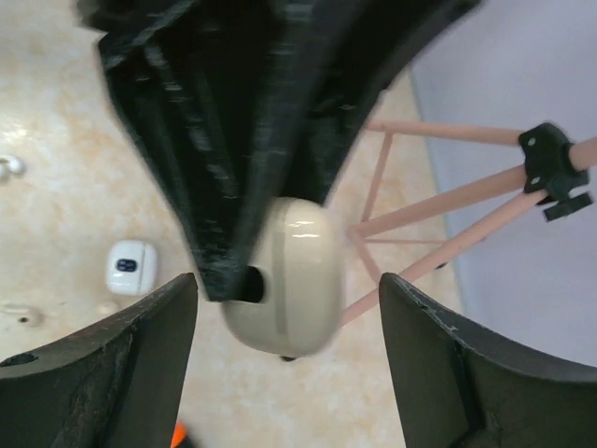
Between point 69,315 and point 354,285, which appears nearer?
point 69,315

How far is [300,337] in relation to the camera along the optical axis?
122 millimetres

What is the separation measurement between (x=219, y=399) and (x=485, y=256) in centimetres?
44.1

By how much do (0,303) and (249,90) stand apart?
35.8 centimetres

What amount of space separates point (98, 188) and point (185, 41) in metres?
0.341

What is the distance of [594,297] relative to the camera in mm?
497

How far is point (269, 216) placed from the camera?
125mm

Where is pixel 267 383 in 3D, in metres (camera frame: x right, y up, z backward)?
(-0.035, -0.176, -0.446)

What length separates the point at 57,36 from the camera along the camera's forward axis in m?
0.420

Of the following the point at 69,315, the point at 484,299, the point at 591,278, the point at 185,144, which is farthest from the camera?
the point at 484,299

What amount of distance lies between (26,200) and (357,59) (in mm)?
369

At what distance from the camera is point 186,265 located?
432 millimetres

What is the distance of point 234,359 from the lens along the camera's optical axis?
434 mm

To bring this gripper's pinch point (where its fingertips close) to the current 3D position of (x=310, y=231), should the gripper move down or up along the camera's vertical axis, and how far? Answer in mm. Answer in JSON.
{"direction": "up", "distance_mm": 19}

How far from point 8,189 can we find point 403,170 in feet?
1.645

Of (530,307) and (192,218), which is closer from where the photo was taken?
(192,218)

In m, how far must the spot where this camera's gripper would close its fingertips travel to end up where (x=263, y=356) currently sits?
0.328

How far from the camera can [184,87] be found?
11.5cm

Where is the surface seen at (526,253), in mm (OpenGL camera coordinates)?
(322, -42, -565)

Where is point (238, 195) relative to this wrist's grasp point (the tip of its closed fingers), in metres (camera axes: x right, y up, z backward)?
(-0.014, 0.030, 0.030)

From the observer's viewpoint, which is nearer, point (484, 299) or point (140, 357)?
point (140, 357)

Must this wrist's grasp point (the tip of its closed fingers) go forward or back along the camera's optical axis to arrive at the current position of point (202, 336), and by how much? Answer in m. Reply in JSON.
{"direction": "forward", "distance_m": 0.275}

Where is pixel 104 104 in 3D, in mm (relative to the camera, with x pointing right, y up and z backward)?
(-206, 128, -428)

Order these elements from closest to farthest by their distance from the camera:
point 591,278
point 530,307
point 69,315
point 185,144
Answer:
point 185,144, point 69,315, point 591,278, point 530,307

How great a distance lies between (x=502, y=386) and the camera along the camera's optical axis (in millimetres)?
63

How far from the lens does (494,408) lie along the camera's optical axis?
6.5 centimetres

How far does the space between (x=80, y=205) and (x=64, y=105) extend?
0.348 feet
